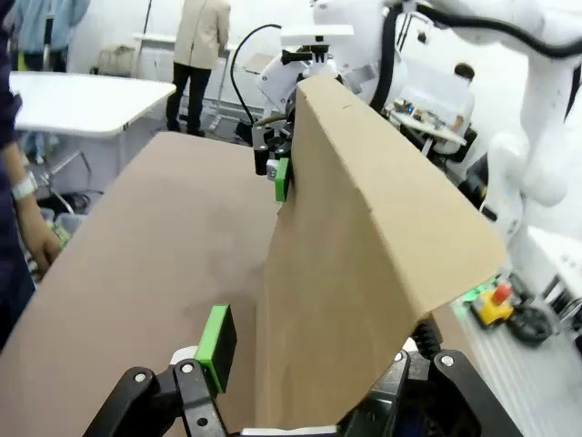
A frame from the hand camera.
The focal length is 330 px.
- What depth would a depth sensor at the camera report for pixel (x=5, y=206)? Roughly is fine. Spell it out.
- three hundred sixteen millimetres
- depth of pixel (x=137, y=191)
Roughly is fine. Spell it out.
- five hundred sixteen millimetres
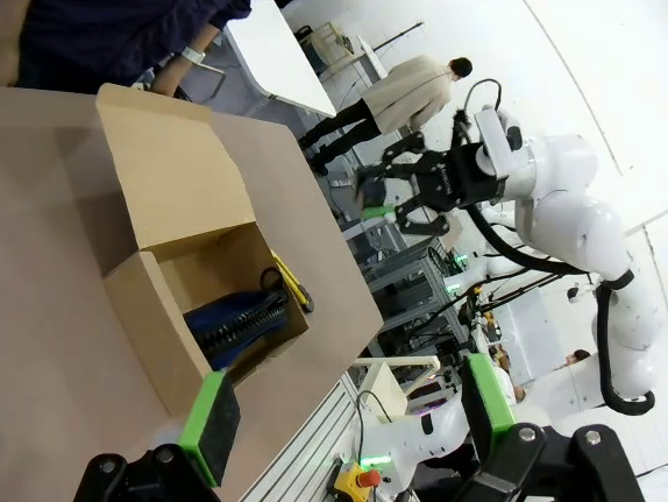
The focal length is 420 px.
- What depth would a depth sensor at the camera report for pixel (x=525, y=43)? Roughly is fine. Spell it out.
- three thousand four hundred fifty-four millimetres
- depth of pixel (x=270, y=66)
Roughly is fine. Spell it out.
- one thousand one hundred seventy-two millimetres
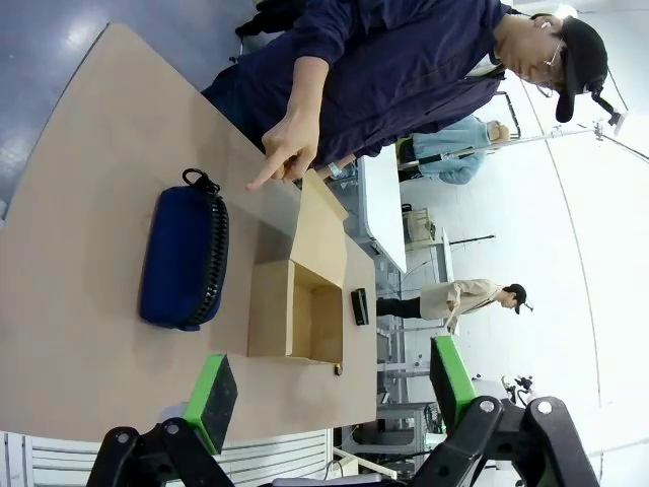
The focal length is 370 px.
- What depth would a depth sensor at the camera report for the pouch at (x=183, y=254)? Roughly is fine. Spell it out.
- four hundred sixty-two millimetres
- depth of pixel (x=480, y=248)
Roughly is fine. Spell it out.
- four thousand three hundred forty-five millimetres
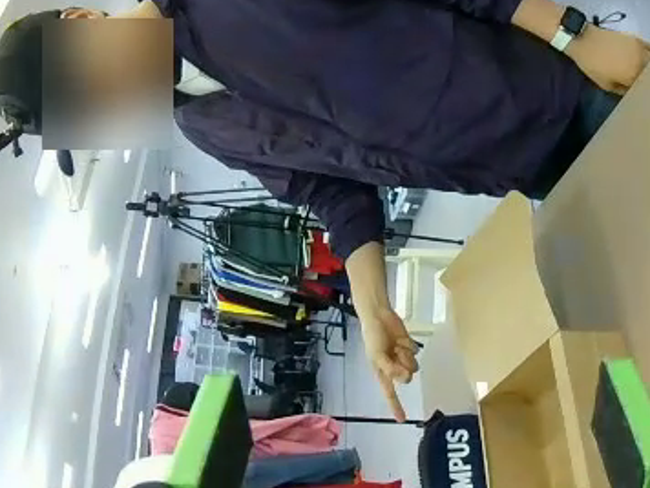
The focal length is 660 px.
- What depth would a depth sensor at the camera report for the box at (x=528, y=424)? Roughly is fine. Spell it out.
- eight hundred sixty-three millimetres
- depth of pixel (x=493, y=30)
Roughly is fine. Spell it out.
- eight hundred sixty-five millimetres
